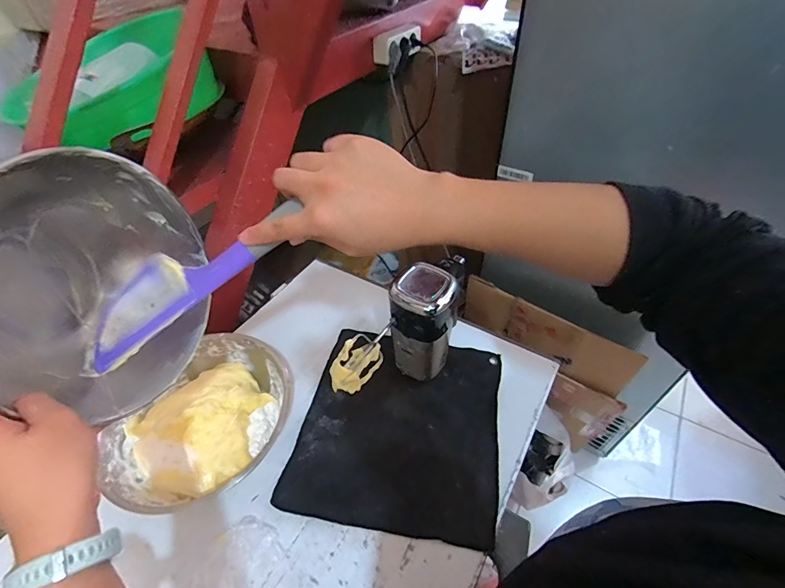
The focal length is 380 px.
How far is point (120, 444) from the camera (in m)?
0.49
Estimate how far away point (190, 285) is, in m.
0.32
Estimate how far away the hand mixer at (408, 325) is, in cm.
54.0
